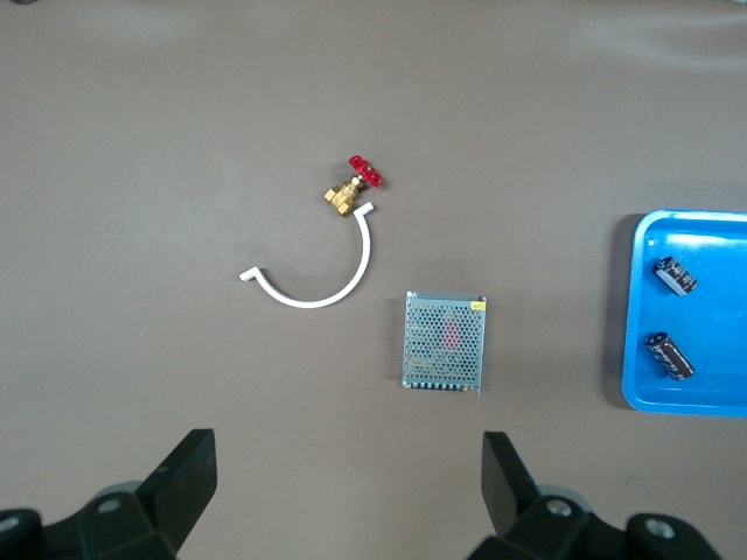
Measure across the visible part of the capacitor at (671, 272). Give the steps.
Actual span: about 5.5 cm
Edges: (659, 260), (690, 291)
Apparent span = sqrt((690 - 659)^2 + (291 - 260)^2) = 44 px
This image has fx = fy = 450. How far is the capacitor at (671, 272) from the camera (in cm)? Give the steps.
Depth = focal length * actual span / apparent span = 450 * 5.5 / 44 = 56.2 cm
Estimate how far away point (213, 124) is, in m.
0.607
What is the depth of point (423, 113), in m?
0.600
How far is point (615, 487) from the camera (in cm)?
62.2
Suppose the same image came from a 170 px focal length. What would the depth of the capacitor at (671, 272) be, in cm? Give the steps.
Depth = focal length * actual span / apparent span = 170 * 5.5 / 44 = 21.2 cm
